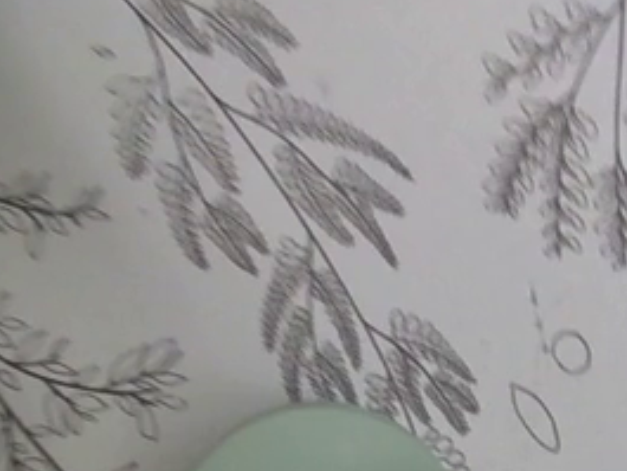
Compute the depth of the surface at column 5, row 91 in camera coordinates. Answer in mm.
Approx. 149 mm.

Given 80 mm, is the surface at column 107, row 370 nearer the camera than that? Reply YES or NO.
NO.

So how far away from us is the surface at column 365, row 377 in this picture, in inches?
Approx. 5.6 in.

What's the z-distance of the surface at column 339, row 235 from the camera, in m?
Approx. 0.145 m.

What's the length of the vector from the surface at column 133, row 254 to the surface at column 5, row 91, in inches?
Approx. 1.4 in.

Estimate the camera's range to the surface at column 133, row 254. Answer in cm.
Approx. 14.5 cm.

